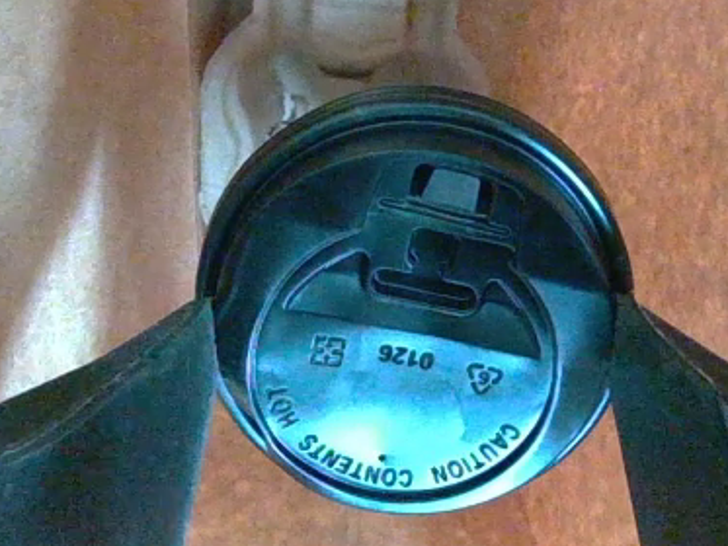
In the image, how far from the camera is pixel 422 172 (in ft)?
0.449

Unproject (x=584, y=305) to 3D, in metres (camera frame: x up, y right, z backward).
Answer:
(-0.006, 0.041, -0.141)

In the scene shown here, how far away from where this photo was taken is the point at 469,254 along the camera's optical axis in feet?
0.459

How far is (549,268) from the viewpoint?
140 mm

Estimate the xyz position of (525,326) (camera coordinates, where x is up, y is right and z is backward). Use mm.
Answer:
(-10, 30, -140)

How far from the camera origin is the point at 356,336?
0.142 metres

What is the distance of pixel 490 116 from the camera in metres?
0.141

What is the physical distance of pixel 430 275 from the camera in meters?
0.140

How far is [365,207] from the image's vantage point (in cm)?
13.9

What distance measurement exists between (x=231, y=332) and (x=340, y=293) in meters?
0.022

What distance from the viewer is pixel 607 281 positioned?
5.57 inches

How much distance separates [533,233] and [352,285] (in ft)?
0.114

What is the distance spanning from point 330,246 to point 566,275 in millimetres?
44

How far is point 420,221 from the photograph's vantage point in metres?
0.140

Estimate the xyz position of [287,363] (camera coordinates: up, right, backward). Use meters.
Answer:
(-0.017, -0.014, -0.146)
